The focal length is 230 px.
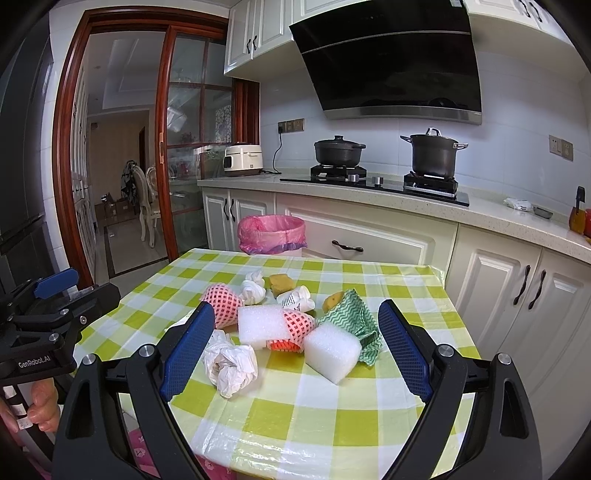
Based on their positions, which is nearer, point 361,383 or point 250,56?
point 361,383

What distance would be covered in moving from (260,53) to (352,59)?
601 mm

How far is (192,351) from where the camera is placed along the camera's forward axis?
90mm

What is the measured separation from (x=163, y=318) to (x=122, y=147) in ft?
17.948

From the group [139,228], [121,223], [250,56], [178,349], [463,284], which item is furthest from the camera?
[121,223]

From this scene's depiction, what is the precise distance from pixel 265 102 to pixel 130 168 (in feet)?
5.961

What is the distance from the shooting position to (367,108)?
3.363 ft

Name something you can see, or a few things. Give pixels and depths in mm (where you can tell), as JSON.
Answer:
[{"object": "pink foam net", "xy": [221, 305]}, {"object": "green cloth", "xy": [351, 325]}, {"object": "pink liner", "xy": [272, 233], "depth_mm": 723}, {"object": "crumpled white plastic bag", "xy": [231, 366], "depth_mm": 265}]

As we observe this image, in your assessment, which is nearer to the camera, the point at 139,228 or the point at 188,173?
the point at 188,173

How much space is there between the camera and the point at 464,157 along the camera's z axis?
33.78 inches

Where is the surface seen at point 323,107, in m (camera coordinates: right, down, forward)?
(0.157, -0.806, 1.169)

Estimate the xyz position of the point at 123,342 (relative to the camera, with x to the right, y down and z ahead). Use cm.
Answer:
(-34.1, 19.3, 32.2)

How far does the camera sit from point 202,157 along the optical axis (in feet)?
5.231

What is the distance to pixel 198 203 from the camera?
1673 mm

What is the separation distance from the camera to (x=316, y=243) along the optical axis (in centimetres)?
91.2

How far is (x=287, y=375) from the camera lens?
301mm

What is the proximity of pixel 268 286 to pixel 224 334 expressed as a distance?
21.7 centimetres

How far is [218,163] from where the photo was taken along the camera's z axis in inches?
67.50
